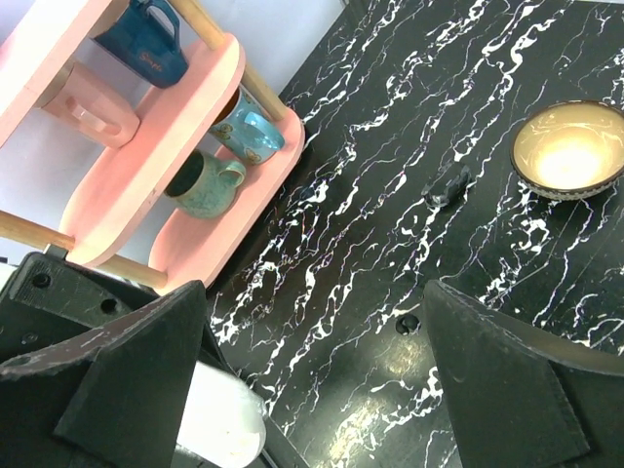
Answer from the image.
Pixel column 263, row 178 and pixel column 103, row 358: which is further from the camera?

Pixel column 263, row 178

Need depth of pixel column 111, row 61 from the camera. Roughly is fine.

567 millimetres

Out of pixel column 385, row 375 and pixel column 395, row 222, which is closer in?

Pixel column 385, row 375

Pixel column 202, row 78 is how far from the camera? Roughly is fine.

530 millimetres

From where this photo was taken, how far away is pixel column 247, row 70? Roughly is fine.

583 millimetres

